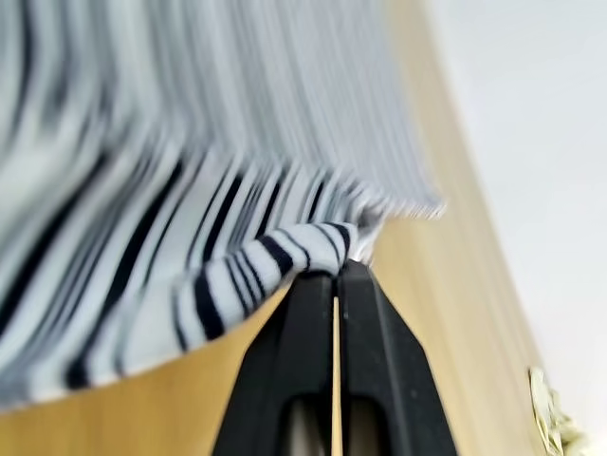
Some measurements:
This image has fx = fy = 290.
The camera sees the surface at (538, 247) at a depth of 0.568 meters.
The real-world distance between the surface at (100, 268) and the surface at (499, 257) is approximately 0.629 meters.
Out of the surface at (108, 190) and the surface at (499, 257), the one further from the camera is the surface at (499, 257).
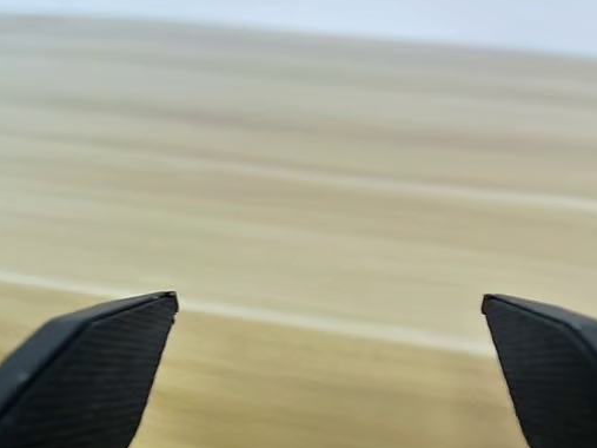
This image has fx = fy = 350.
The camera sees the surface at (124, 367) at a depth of 0.075 meters.
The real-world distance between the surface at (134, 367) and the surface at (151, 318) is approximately 0.012 meters.
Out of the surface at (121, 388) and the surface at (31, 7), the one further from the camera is the surface at (31, 7).
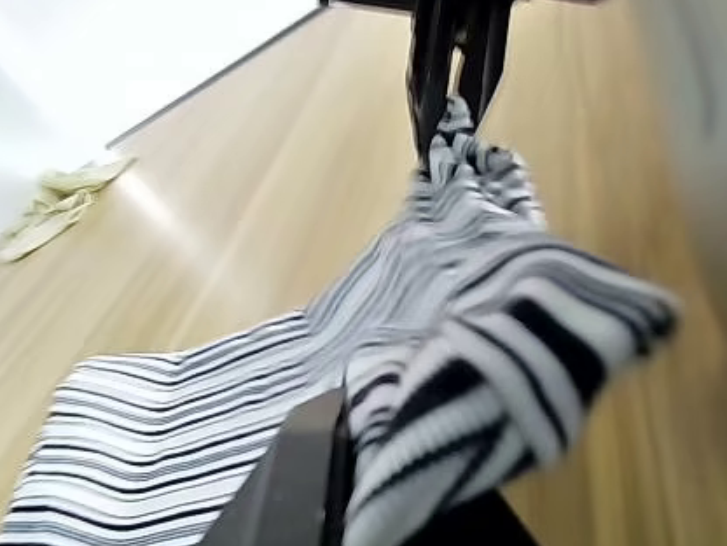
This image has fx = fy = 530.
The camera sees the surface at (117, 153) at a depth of 0.833 meters.
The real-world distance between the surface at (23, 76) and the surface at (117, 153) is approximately 0.213 meters.
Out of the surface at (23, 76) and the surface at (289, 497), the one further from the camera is the surface at (23, 76).
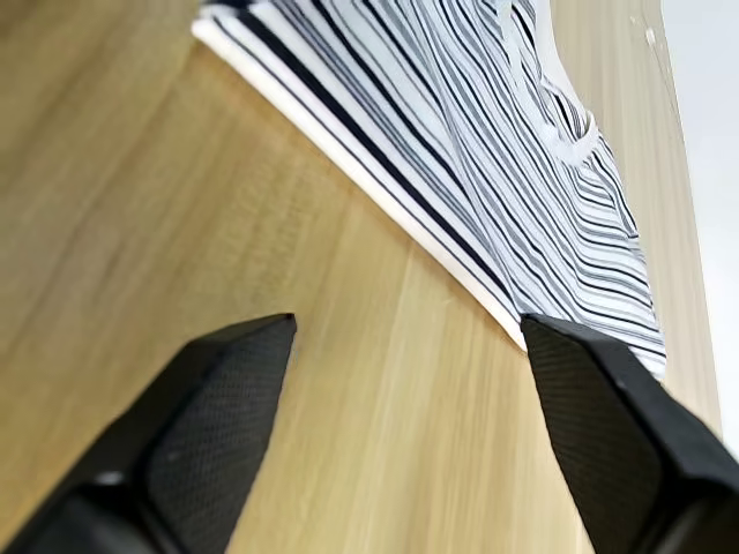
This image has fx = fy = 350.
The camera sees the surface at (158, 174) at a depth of 0.103 meters.
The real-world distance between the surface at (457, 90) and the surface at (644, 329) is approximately 0.265 meters.
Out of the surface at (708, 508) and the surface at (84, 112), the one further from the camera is the surface at (84, 112).
